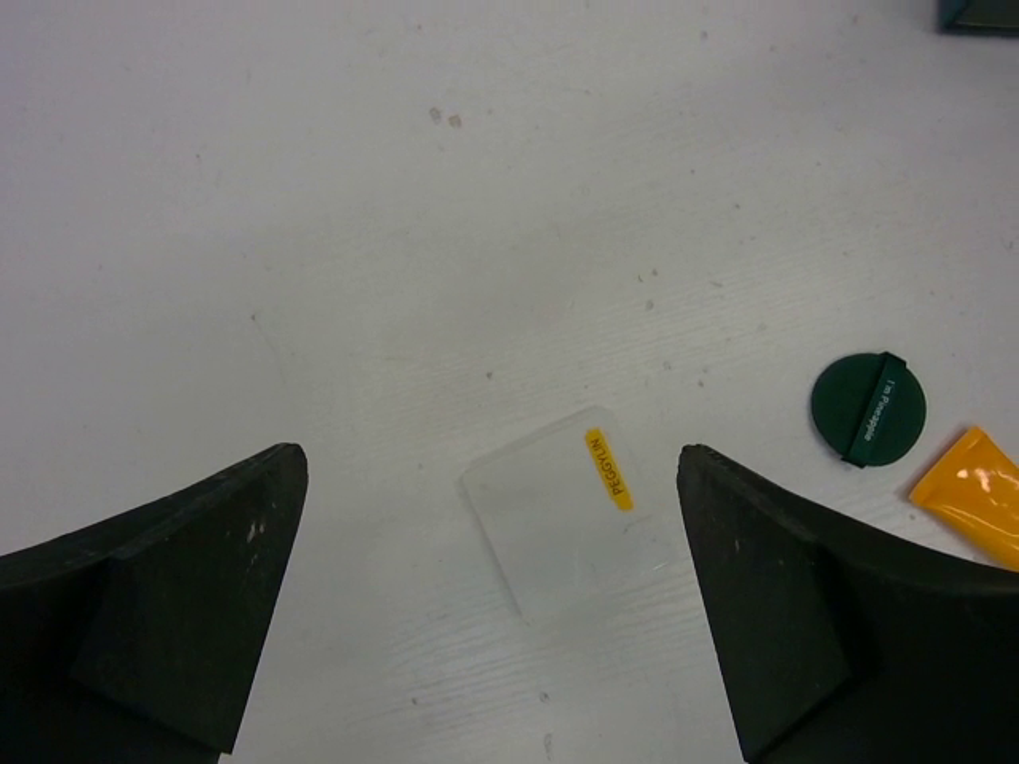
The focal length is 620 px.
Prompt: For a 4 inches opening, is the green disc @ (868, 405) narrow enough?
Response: Yes.

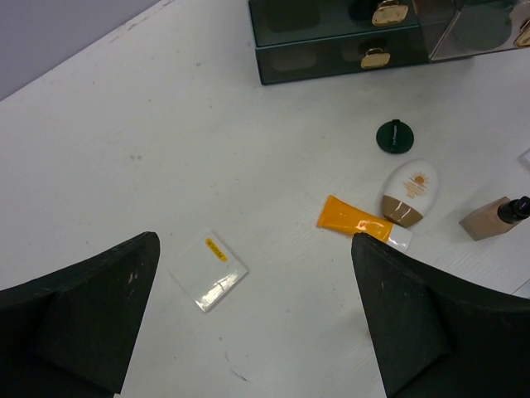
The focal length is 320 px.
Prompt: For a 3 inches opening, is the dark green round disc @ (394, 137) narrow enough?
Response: Yes.

